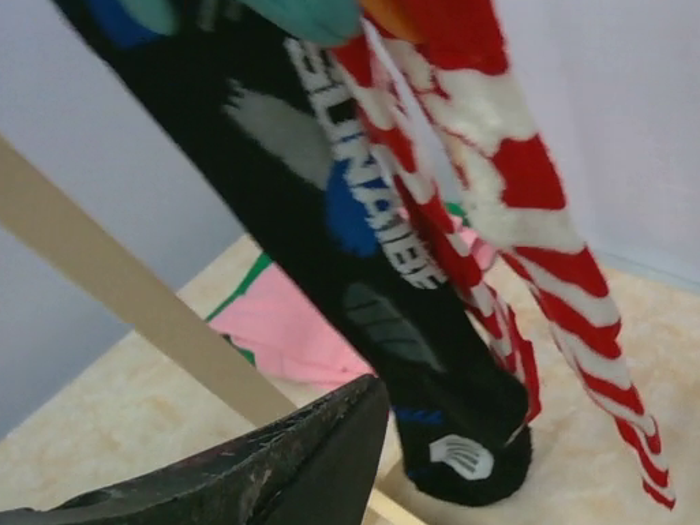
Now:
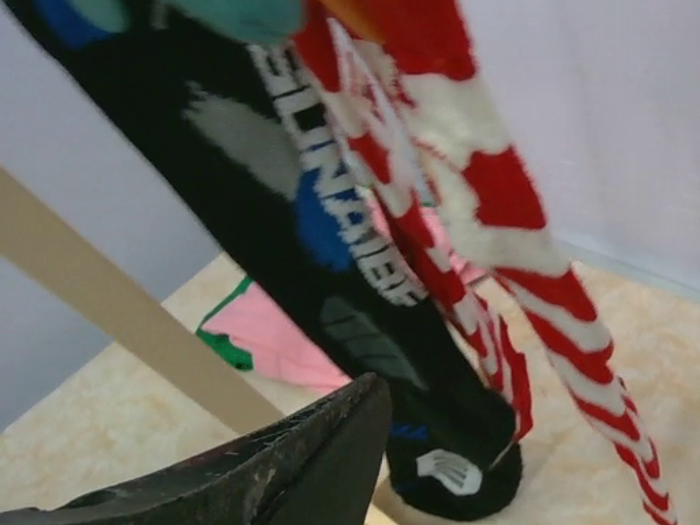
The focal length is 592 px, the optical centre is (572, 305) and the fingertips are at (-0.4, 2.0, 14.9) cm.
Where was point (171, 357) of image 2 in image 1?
[184, 347]
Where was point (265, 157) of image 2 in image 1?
[299, 148]
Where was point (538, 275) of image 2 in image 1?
[557, 253]
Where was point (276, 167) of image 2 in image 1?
[309, 157]
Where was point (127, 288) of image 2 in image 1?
[142, 275]
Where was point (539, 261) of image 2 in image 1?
[558, 239]
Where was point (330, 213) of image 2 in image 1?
[359, 200]
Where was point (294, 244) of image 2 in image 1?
[322, 232]
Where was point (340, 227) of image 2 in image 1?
[367, 213]
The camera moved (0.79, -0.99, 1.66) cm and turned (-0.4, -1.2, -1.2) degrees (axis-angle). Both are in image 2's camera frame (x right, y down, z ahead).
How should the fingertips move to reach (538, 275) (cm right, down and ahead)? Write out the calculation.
Match in image 1: (557, 253)
Lens distortion: small
With the camera's turn undone = (557, 253) rotated by (0.4, 1.2, 1.2) degrees = (571, 249)
Shift in x = 571 - 538 = 33 px
Pixels from centre = 571 - 572 = -1 px
Depth = (focal length × move right - pixels from centre × move ahead) / shift = (592 × 0.79 - (-1) × 1.66) / 33 = (467.68 - (-1.66)) / 33 = 469.34 / 33 = 14.2 cm
Right of the camera = (x - centre x) × depth / focal length = (538 - 572) × 14.2 / 592 = -0.8 cm
Down from the camera = (y - centre y) × depth / focal length = (275 - 305) × 14.2 / 592 = -0.7 cm
Offset = (right, down, depth) - fingertips = (-0.8, -0.7, 14.2) - (-0.4, 2.0, 14.9) = (-0.4, -2.7, -0.7) cm
Would closing now pinch that exact spot? no
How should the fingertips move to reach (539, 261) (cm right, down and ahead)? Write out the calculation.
Match in image 1: (558, 239)
Lens distortion: small
With the camera's turn undone = (558, 239) rotated by (0.4, 1.2, 1.2) degrees = (572, 235)
Shift in x = 572 - 539 = 33 px
Pixels from centre = 572 - 572 = 0 px
Depth = (focal length × move right - pixels from centre × move ahead) / shift = (592 × 0.79 - 0 × 1.66) / 33 = (467.68 - 0) / 33 = 467.68 / 33 = 14.2 cm
Right of the camera = (x - centre x) × depth / focal length = (539 - 572) × 14.2 / 592 = -0.8 cm
Down from the camera = (y - centre y) × depth / focal length = (261 - 305) × 14.2 / 592 = -1.1 cm
Offset = (right, down, depth) - fingertips = (-0.8, -1.1, 14.2) - (-0.4, 2.0, 14.9) = (-0.4, -3.1, -0.7) cm
Would closing now pinch that exact spot? no
